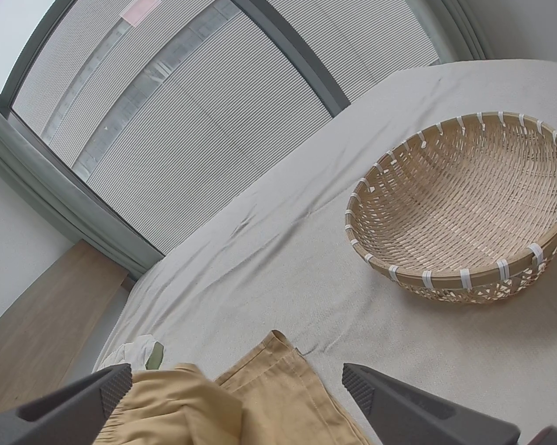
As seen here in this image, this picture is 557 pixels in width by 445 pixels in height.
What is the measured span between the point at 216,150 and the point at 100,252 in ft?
3.22

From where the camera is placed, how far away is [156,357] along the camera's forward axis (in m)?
0.45

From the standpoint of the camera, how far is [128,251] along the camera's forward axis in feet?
3.91

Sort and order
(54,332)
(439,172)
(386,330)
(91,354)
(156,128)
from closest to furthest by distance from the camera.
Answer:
(386,330) → (439,172) → (54,332) → (91,354) → (156,128)

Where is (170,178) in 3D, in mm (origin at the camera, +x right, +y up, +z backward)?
(-604, 268, -1211)

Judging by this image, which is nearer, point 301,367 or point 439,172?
point 301,367

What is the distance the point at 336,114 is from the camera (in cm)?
117.3

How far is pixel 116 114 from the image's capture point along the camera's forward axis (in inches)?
40.84

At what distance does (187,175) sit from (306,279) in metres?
1.08

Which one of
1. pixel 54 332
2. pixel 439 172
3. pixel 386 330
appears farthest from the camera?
pixel 54 332

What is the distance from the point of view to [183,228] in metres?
1.30

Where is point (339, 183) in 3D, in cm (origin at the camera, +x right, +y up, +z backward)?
(14.3, 9.1, -53.5)

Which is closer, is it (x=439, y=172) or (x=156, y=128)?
(x=439, y=172)

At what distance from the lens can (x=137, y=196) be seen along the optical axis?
121.3 centimetres

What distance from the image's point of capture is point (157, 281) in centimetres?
94.8

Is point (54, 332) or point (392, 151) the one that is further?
point (54, 332)

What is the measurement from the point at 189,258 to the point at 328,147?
26.53 inches

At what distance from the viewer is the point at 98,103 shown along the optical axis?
3.247 ft

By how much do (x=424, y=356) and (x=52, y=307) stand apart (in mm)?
1335

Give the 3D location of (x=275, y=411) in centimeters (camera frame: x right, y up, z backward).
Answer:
(0.5, -21.1, -20.6)

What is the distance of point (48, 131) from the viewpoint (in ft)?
3.15

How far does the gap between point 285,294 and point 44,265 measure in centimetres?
138.6

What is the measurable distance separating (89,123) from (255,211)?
118.2 cm
